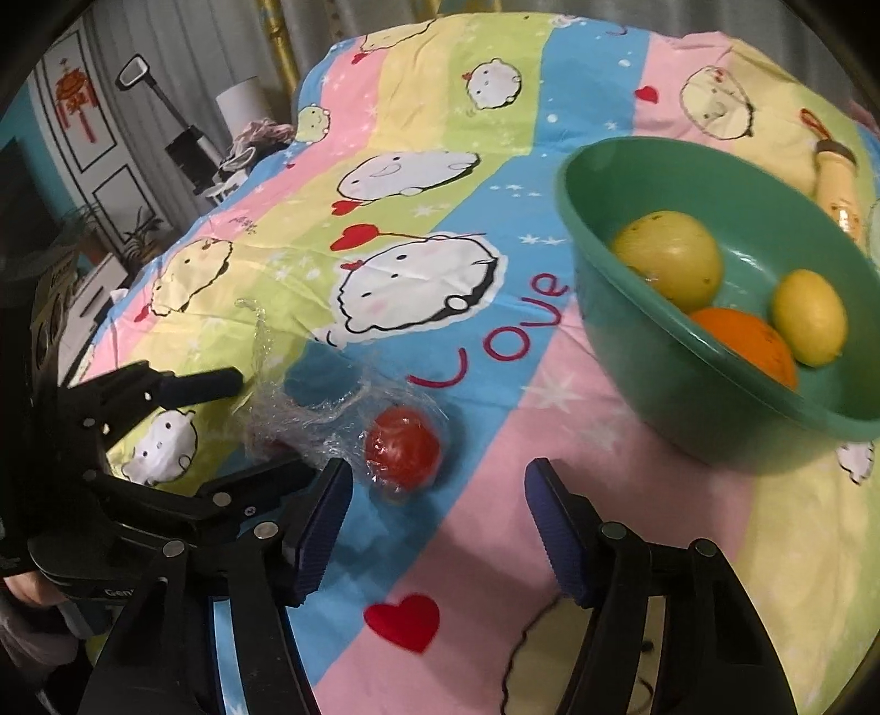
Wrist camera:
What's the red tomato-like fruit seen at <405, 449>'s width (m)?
approximately 0.027 m

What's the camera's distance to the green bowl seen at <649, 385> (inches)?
approximately 4.0 in

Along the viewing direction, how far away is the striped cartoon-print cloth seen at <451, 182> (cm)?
approximately 29.1 cm

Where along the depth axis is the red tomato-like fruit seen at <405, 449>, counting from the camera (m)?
approximately 0.118 m

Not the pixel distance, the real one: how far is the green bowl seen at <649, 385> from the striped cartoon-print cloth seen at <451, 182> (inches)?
approximately 10.9 in

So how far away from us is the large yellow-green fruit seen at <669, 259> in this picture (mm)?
approximately 127 mm

